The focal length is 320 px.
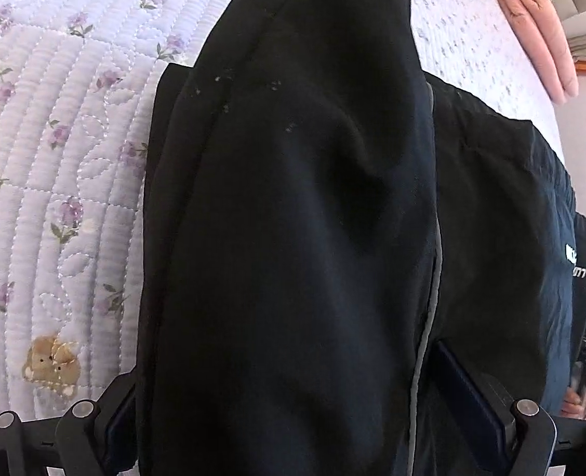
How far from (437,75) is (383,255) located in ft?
0.812

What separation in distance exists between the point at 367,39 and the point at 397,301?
0.242ft

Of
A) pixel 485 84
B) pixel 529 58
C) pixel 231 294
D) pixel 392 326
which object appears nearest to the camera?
pixel 231 294

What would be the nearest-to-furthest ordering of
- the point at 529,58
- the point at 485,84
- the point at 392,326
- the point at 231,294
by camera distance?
the point at 231,294 < the point at 392,326 < the point at 485,84 < the point at 529,58

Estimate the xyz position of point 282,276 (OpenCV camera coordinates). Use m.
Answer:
(-0.002, 0.008, 0.066)

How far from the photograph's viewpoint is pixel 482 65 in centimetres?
35.5

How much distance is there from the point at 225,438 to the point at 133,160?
0.096 m

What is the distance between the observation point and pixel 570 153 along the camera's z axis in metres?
1.314

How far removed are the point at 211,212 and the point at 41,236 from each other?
7.1 centimetres

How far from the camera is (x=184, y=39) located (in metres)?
0.121

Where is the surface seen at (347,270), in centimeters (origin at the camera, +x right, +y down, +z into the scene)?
(1.3, 0.8, 7.7)

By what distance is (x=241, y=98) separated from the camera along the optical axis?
0.219ft

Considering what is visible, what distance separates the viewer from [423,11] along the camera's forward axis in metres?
0.257

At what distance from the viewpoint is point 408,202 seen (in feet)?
0.269

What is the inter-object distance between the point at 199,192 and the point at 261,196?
13 millimetres

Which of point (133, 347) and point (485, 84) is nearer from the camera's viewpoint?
point (133, 347)

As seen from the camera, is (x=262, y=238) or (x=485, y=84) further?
(x=485, y=84)

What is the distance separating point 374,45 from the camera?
0.075 meters

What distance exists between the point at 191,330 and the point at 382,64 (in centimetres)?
8.1

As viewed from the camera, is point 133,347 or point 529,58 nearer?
point 133,347

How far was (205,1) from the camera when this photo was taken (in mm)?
127

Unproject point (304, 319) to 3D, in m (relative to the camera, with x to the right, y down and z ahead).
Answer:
(0.002, 0.017, 0.067)

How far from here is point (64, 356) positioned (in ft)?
0.274
